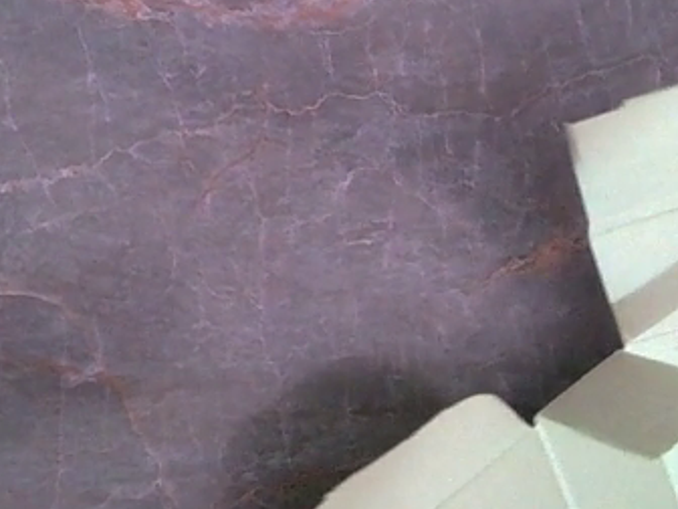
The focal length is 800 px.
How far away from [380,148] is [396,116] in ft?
0.039

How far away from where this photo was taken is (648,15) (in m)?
0.297

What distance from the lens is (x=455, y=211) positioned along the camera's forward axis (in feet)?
0.857

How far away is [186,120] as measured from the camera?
8.70 inches

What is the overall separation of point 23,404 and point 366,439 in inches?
4.00

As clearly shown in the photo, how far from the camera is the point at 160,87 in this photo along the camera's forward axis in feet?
0.713

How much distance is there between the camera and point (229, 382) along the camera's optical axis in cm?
23.0

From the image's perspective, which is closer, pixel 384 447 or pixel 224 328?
pixel 224 328

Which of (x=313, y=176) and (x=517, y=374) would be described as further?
(x=517, y=374)

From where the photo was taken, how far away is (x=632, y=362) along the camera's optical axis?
9.71 inches

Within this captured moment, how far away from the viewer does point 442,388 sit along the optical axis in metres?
0.261

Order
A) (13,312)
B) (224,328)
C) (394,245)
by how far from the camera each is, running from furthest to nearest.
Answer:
(394,245) → (224,328) → (13,312)

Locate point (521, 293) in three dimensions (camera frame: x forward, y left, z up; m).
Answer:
(0.274, -0.061, -0.013)

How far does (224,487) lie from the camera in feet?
0.756

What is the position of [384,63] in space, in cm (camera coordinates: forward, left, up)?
(24.8, -1.4, 6.0)

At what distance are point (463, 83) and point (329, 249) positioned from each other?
0.239 feet

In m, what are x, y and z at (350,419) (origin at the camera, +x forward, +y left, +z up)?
(0.247, -0.003, -0.049)

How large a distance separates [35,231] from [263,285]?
0.066 metres

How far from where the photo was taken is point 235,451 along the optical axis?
231 millimetres

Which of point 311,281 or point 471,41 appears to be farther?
point 471,41

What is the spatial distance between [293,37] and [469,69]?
0.208 ft

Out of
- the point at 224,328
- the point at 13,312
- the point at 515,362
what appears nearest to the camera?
the point at 13,312

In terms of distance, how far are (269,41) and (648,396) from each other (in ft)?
0.482
